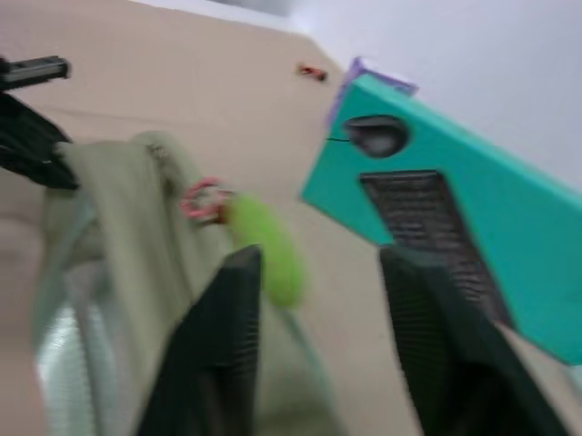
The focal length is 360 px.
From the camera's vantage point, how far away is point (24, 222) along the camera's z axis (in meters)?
0.301

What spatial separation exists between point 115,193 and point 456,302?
6.67 inches

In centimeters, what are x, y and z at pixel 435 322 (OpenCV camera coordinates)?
(2.9, 2.0, 6.8)

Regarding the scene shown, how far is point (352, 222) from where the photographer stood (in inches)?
17.36

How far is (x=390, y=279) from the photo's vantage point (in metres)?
0.093

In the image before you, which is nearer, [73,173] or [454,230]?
[73,173]

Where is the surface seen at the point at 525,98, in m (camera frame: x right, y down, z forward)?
(0.371, -0.184, 0.548)

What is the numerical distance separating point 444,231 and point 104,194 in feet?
1.137

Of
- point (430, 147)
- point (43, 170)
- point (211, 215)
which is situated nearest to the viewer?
point (211, 215)

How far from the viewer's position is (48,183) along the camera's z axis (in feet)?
0.766

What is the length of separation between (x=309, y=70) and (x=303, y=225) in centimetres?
45.3

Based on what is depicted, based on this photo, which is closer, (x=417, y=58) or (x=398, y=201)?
(x=398, y=201)

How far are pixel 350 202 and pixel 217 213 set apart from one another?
0.877ft

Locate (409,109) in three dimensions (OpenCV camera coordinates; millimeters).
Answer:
(123, -107, 353)

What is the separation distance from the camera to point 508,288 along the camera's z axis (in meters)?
0.395

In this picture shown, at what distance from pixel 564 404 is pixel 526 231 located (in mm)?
187

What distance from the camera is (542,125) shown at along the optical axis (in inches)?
20.99

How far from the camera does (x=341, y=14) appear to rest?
0.829 m

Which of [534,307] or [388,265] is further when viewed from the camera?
[534,307]

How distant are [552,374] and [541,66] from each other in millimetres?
427

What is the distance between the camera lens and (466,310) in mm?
68

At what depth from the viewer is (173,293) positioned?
0.161 meters

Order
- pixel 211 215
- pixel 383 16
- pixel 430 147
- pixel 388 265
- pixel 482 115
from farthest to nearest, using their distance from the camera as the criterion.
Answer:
pixel 383 16 → pixel 482 115 → pixel 430 147 → pixel 211 215 → pixel 388 265
